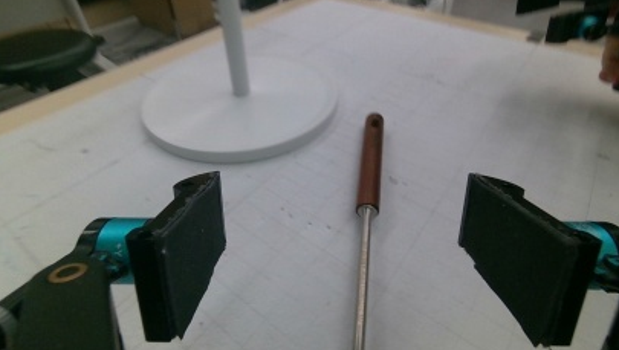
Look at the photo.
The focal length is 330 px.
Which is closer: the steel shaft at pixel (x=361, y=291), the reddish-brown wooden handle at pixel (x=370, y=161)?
The steel shaft
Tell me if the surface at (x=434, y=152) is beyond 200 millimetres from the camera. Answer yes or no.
Yes
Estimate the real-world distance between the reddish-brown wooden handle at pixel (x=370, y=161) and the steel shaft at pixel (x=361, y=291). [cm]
Roughly 11 centimetres
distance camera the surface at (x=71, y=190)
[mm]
Roughly 276 millimetres
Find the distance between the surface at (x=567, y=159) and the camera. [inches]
Roughly 12 inches
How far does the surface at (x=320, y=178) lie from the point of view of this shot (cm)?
Roughly 28 centimetres
